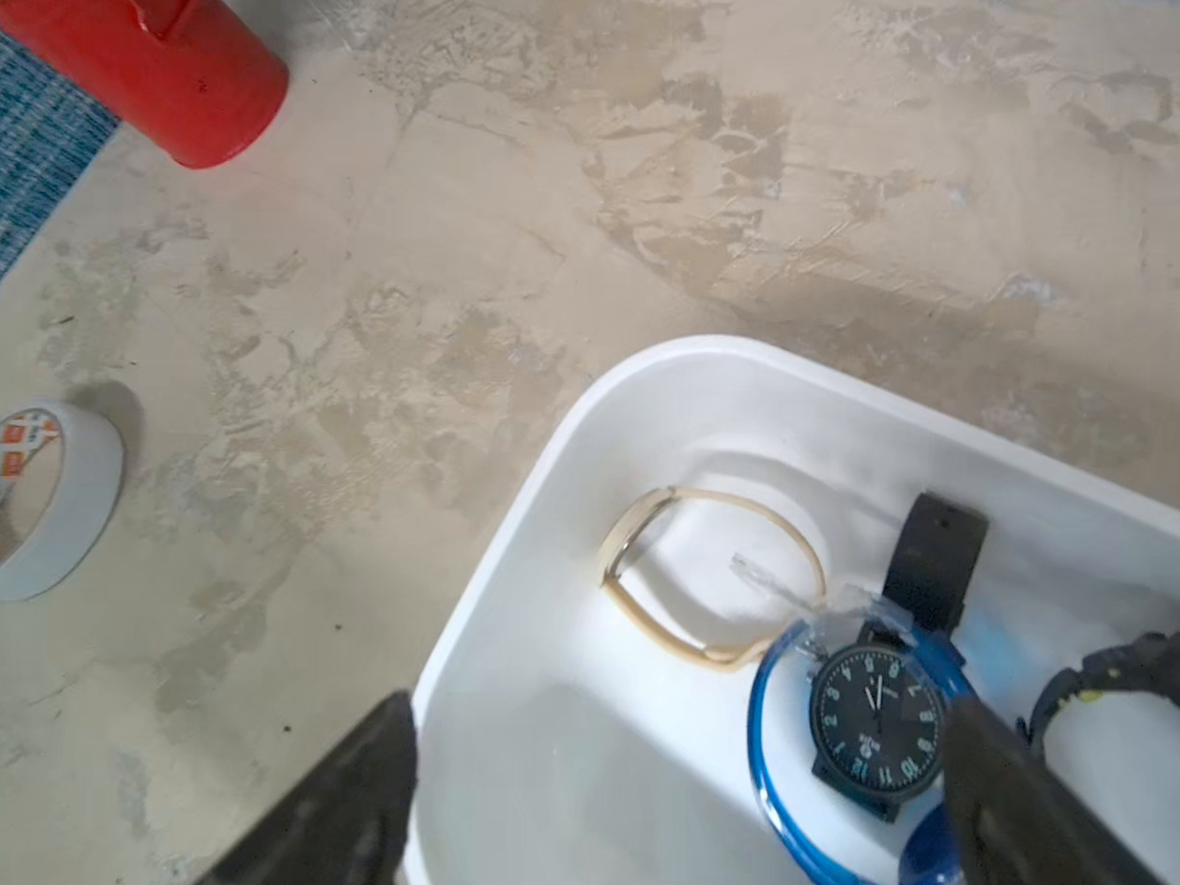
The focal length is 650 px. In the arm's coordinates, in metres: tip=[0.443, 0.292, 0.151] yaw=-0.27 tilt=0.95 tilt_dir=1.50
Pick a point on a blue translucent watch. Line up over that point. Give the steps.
Blue translucent watch: at (873, 731)
Going straight down, the gripper lands at: (790, 734)
Gap right in the image ≈ 0.026 m
Gap up in the image ≈ 0.001 m
Image right, in the arm's axes = (cos(yaw), sin(yaw)) = (cos(-0.27), sin(-0.27)) = (0.964, -0.267)
Image up, in the arm's axes = (-sin(yaw), cos(yaw)) = (0.267, 0.964)
Move = gap right · image right + gap up · image up = 0.026 · (0.964, -0.267) + 0.001 · (0.267, 0.964) = (0.025, -0.006) m
Target = tip + move = (0.443, 0.292) + (0.025, -0.006) = (0.468, 0.286) m
Distance to move = √(0.025² + (-0.006)²) = 0.026 m
Lined up before the move (within 0.02 m)? 0.026 ≥ 0.02, so no
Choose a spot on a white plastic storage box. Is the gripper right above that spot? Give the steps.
White plastic storage box: at (766, 353)
Going straight down, the gripper lands at: (790, 734)
Gap right in the image ≈ 0.007 m, after correcting for the viewing angle (in raw pixels, the point is left of the landing spot)
Gap up in the image ≈ 0.093 m
Image right, in the arm's axes = (cos(yaw), sin(yaw)) = (cos(-0.27), sin(-0.27)) = (0.964, -0.267)
Image up, in the arm's axes = (-sin(yaw), cos(yaw)) = (0.267, 0.964)
Move = gap right · image right + gap up · image up = 0.007 · (0.964, -0.267) + 0.093 · (0.267, 0.964) = (0.032, 0.088) m
Target = tip + move = (0.443, 0.292) + (0.032, 0.088) = (0.475, 0.380) m
Distance to move = √(0.032² + 0.088²) = 0.094 m
Lined up (within 0.02 m)? 0.094 ≥ 0.02, so no
